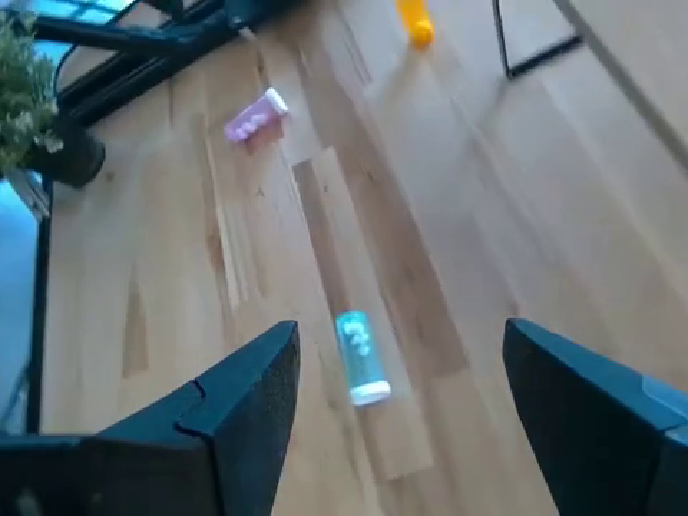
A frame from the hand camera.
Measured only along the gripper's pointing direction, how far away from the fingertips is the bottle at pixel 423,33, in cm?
Around 37.1 centimetres

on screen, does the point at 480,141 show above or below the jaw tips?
Above

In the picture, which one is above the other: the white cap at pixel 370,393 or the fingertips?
The fingertips

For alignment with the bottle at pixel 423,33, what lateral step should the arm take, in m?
0.042 metres right

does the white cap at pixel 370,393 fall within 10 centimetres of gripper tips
No

